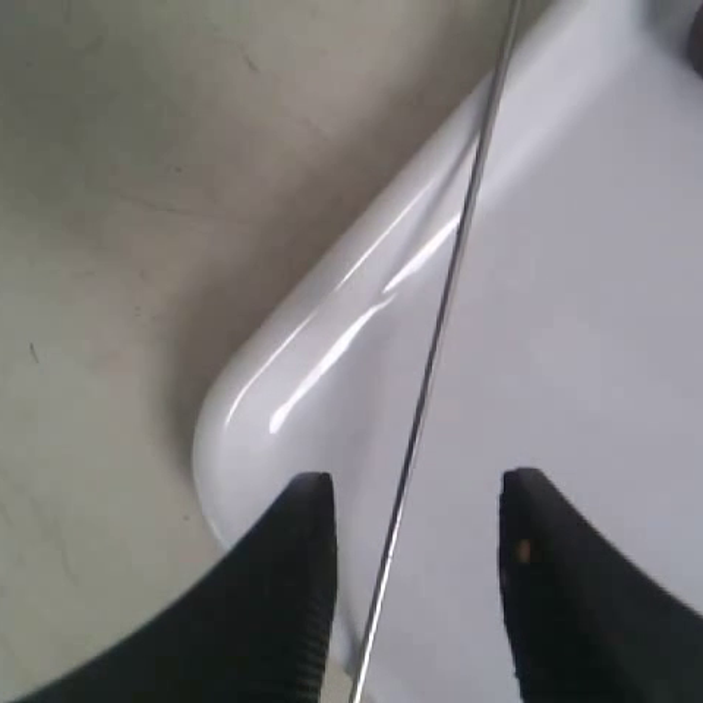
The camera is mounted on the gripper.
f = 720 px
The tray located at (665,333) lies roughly 0.070 metres from the fingertips.
